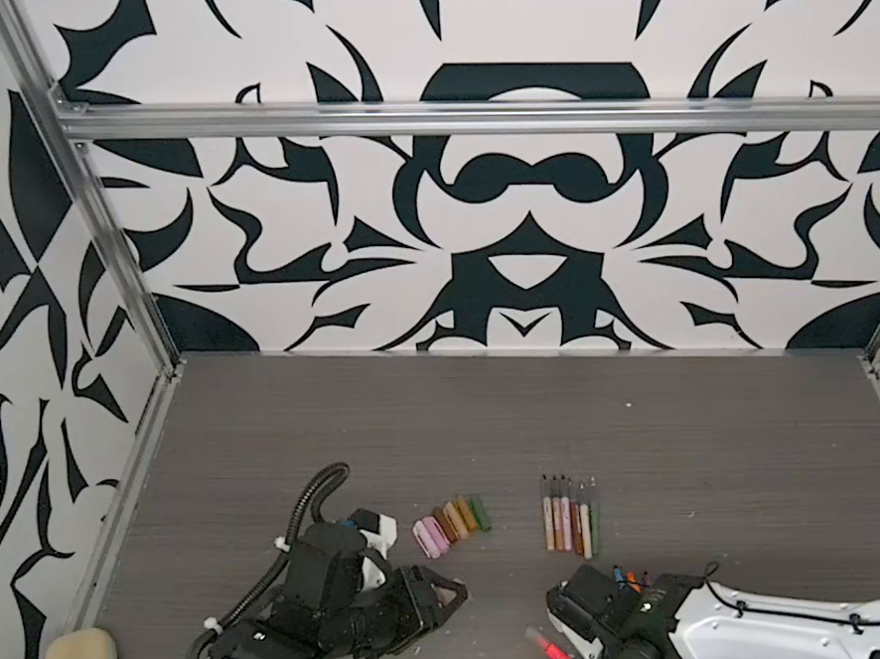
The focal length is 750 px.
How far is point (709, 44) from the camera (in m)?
0.90
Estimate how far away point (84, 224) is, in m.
1.04
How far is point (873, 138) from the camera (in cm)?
99.0
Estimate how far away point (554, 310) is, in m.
1.22
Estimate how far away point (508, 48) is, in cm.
90.1
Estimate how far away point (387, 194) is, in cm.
105.8
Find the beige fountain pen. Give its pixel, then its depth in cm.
(546, 510), 103.6 cm
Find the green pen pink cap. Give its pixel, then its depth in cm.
(596, 520), 102.5 cm
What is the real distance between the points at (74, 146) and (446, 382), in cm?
60.9
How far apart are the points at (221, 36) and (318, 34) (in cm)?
11.3
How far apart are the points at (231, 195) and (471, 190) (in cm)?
33.3
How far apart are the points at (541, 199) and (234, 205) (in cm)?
43.4
